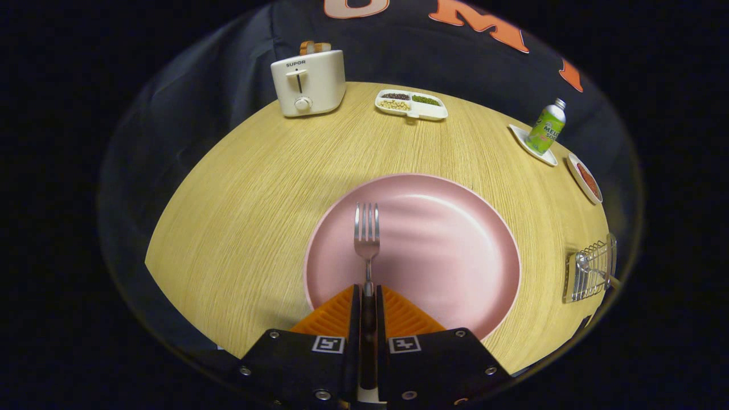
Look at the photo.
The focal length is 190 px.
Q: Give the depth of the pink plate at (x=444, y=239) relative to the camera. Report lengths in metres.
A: approx. 0.185 m
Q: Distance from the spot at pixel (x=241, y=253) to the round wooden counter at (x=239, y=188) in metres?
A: approx. 0.122 m
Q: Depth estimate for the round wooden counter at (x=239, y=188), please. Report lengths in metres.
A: approx. 0.233 m
